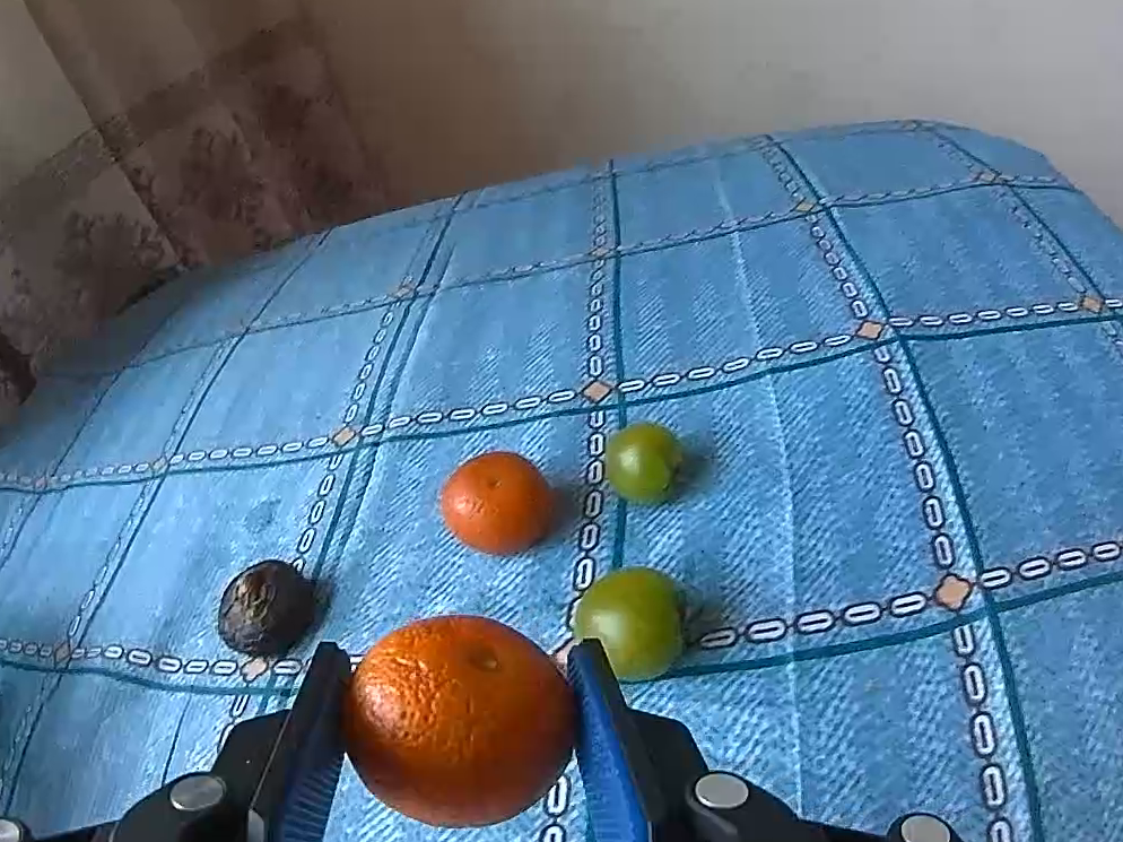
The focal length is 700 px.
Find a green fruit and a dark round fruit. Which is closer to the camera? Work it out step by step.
Green fruit: pixel (625, 612), depth ~ 19.1 cm
Dark round fruit: pixel (268, 606), depth ~ 25.4 cm
Depths: 19.1 < 25.4
Closer: green fruit
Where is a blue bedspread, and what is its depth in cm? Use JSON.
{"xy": [1008, 565], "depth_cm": 16.7}
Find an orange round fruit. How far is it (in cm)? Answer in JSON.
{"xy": [462, 718], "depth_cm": 9.9}
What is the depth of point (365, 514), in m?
0.299
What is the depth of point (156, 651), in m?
0.279
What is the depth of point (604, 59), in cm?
93.0
